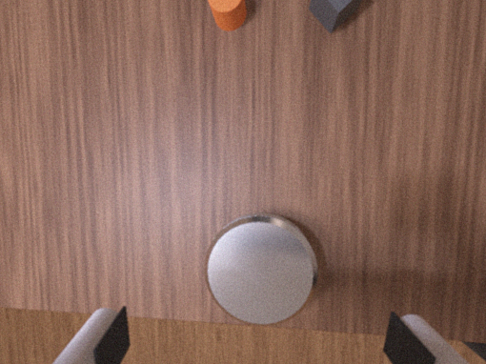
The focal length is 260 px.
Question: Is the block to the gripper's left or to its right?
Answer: Easy: right.

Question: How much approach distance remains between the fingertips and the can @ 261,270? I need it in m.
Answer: Roughly 0.081 metres.

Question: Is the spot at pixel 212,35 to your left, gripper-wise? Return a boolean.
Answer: True

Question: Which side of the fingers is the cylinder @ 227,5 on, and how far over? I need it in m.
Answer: For the cylinder @ 227,5: 0.016 metres to the left.

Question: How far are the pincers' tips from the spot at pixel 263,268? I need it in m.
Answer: roughly 0.084 metres

